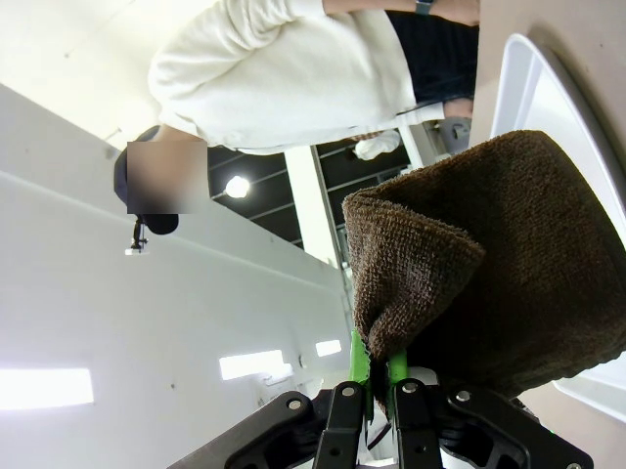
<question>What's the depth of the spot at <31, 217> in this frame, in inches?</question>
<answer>55</answer>
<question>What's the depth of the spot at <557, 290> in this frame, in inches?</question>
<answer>4</answer>
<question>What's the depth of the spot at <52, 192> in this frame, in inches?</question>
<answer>60</answer>
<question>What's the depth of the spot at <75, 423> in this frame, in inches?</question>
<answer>51</answer>
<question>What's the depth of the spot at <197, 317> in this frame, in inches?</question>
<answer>100</answer>
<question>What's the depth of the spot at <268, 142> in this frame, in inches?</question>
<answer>30</answer>
